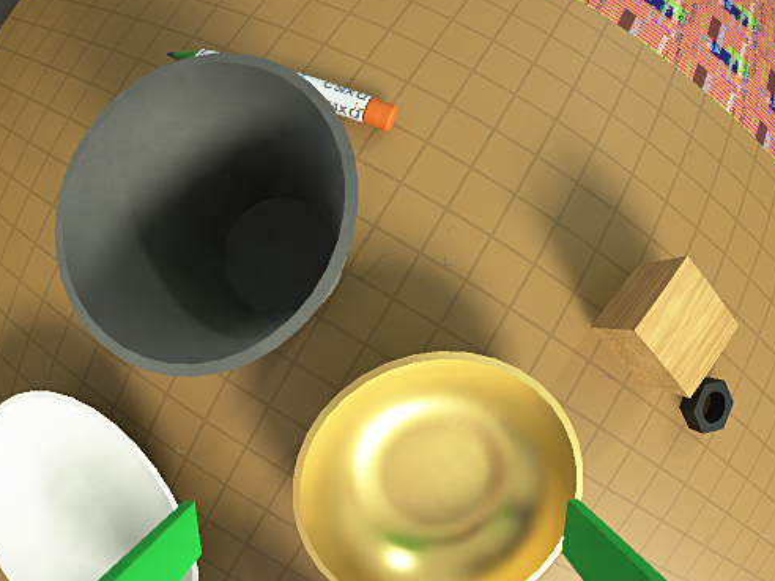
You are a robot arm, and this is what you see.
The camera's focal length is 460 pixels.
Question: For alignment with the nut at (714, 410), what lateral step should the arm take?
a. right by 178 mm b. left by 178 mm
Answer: a. right by 178 mm

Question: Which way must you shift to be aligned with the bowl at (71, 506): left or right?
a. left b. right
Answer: a. left

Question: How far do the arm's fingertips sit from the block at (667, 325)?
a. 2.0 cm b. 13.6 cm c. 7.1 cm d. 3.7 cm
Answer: b. 13.6 cm

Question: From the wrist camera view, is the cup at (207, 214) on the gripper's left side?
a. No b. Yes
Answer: b. Yes

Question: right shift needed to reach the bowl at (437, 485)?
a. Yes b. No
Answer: a. Yes

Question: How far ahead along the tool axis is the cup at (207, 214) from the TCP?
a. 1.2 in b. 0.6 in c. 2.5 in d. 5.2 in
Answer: c. 2.5 in

